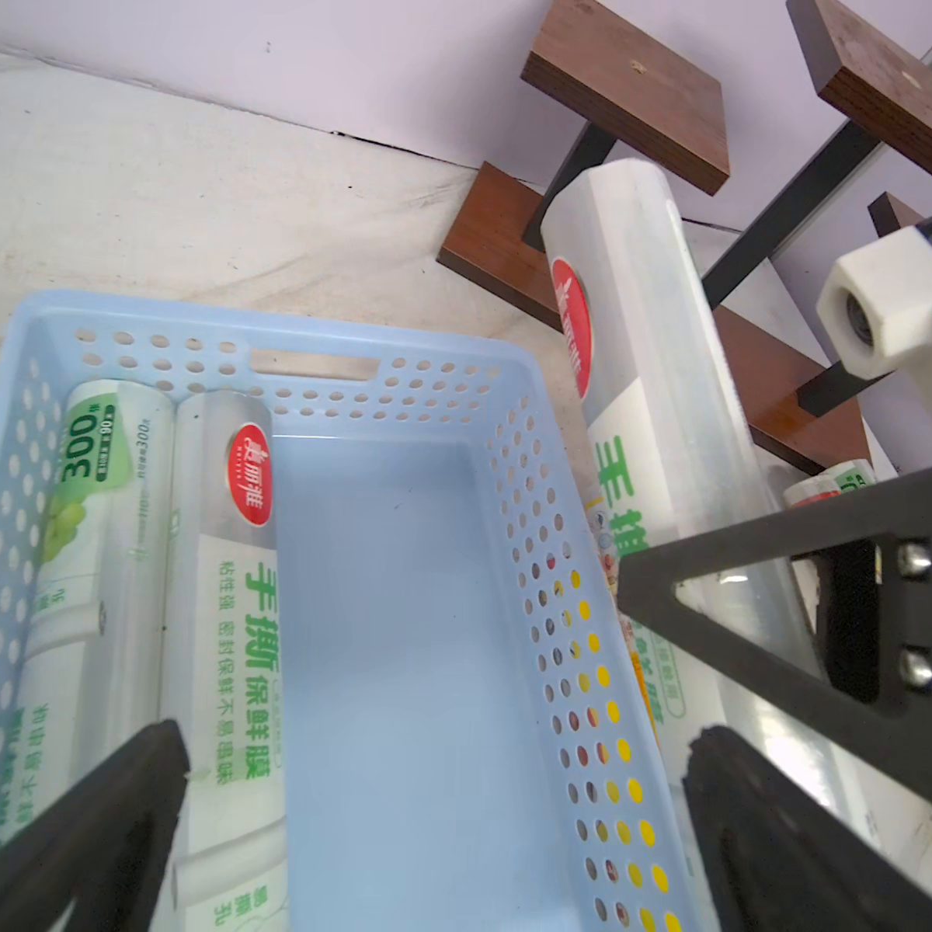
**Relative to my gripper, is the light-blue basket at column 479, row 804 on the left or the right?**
Should be right.

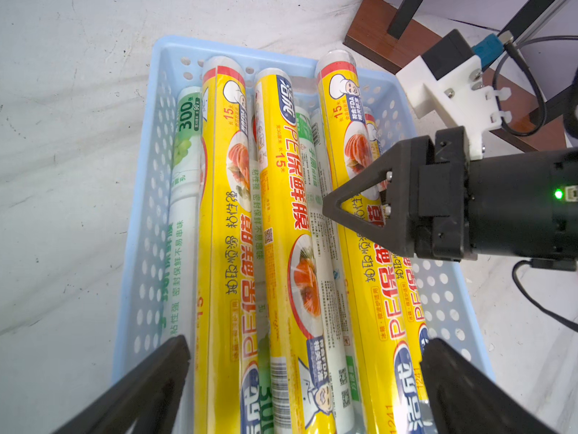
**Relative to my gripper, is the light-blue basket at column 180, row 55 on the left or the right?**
Should be left.

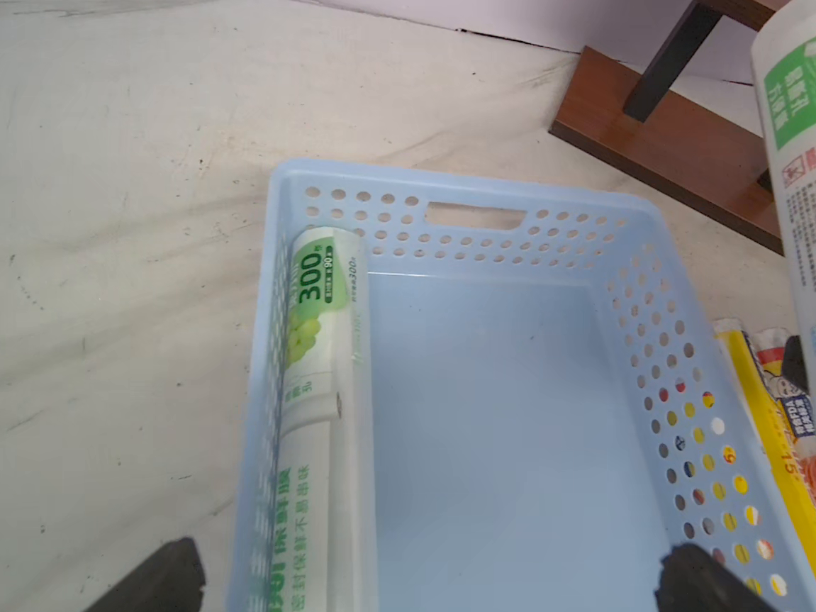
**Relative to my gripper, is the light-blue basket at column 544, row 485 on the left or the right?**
Should be right.

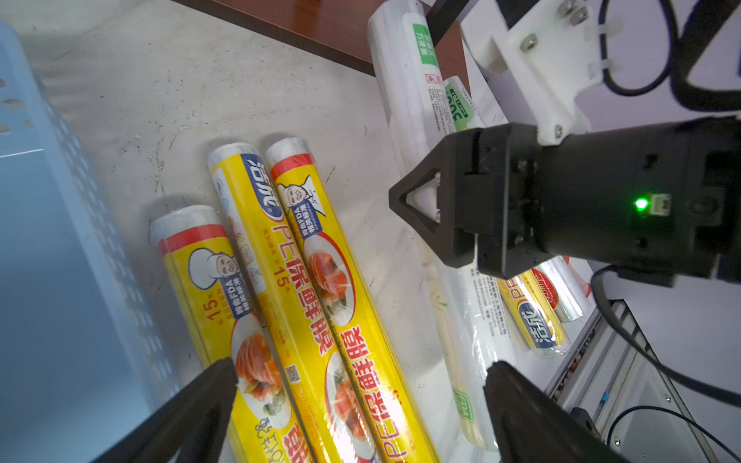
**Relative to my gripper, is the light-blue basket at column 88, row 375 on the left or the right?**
Should be left.

